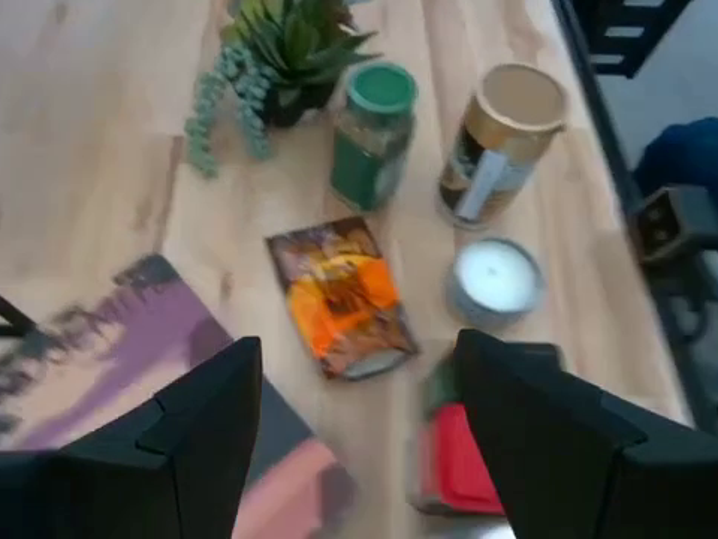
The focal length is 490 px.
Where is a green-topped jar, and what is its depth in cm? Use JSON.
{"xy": [373, 134], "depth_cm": 31.0}
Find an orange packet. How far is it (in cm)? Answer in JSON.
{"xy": [341, 297], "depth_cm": 33.8}
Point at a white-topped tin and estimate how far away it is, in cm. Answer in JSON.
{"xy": [495, 280], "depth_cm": 33.2}
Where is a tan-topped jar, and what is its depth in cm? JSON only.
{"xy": [500, 138], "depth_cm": 29.7}
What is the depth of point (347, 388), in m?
0.32
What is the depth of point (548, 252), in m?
0.37
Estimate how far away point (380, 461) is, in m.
0.30
